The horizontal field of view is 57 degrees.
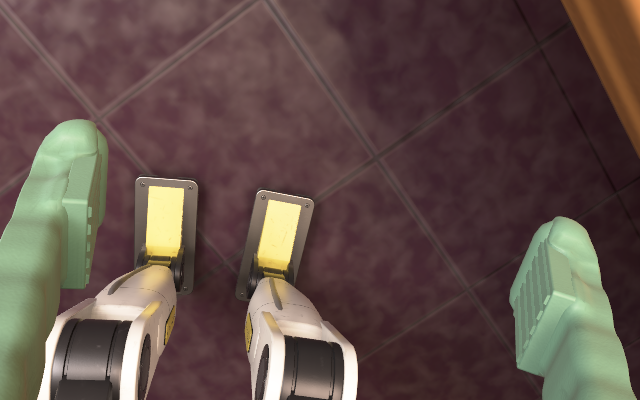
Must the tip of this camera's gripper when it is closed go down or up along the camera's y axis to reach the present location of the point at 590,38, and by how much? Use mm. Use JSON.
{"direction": "up", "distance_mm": 88}

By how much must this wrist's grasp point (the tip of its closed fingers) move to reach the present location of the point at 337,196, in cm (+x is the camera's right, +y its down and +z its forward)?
(3.2, -1.1, 89.7)

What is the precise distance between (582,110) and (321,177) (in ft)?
1.61

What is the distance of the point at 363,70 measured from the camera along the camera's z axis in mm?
999

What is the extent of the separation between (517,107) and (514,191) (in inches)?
6.33

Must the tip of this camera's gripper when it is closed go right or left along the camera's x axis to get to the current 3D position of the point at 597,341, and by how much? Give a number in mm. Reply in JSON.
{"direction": "right", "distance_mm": 61}

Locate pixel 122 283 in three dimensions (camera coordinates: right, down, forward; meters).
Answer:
(-0.251, 0.106, 0.744)

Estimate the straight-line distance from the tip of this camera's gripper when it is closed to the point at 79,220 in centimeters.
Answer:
7.0

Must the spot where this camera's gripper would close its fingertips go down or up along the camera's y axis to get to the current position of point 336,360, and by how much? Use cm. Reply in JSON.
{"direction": "down", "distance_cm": 15.1}

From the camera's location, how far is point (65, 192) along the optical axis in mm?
134

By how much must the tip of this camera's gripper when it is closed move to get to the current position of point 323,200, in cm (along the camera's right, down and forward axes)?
(0.6, -0.4, 89.7)

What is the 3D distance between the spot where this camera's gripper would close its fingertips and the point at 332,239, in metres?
0.93

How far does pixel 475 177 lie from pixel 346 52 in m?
0.34

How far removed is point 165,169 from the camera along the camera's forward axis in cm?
102.2

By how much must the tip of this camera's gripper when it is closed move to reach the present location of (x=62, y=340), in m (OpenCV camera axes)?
(-0.232, 0.122, 0.351)

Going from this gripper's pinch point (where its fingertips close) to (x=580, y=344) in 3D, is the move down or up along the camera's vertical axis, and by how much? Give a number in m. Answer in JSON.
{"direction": "down", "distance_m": 0.027}

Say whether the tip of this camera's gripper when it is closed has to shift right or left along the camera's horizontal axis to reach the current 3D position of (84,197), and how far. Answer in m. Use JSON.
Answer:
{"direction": "left", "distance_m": 0.054}

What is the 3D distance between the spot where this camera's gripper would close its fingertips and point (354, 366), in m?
0.42

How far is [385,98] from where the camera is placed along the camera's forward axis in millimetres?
1020

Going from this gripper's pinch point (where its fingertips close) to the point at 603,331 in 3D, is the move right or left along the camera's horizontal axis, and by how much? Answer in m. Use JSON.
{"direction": "right", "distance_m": 0.064}
